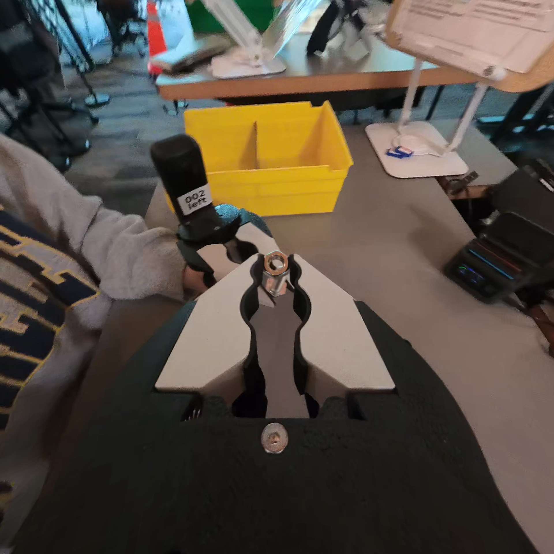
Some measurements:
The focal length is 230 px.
Query: Relative to the camera, is the surface at (x=373, y=319) farther off than the surface at (x=206, y=237)? Write 1 for yes and 0 for no.
Result: 0
Query: What's the distance between the surface at (x=373, y=319) and the surface at (x=543, y=131) in mm? Reply in plain English.
Result: About 2832 mm apart.
Query: How far from the camera would you say the surface at (x=543, y=131) is in mm? Reply in plain English.
Result: Looks like 1764 mm.
Query: Is distance camera to the surface at (x=370, y=96) smaller than 380 mm? Write 1 for yes and 0 for no.
Result: 0
Query: which of the surface at (x=131, y=179) and the surface at (x=226, y=9) does the camera see from farther away
Reply in plain English.
Result: I think the surface at (x=131, y=179).
Query: What's the z-distance of the surface at (x=351, y=65) from the camera in mm? Reply in plain English.
Result: I'd estimate 546 mm.
Query: Estimate, in the real 3D scene, the distance from the surface at (x=370, y=96) to the surface at (x=131, y=179). I need it in mm. Reply in plain English.
Result: About 1677 mm apart.
